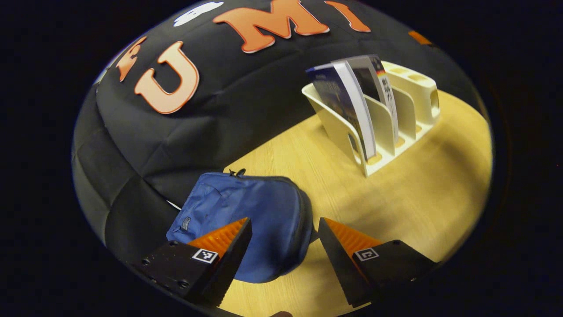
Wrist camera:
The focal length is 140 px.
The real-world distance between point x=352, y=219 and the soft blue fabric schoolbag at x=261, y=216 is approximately 0.175m.
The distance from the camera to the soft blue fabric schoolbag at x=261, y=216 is 0.246m.
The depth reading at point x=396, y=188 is 0.208m.
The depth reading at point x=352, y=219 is 0.224m.
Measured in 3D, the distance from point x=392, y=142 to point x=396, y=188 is 0.105m.
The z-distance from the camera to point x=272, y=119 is 0.564m.
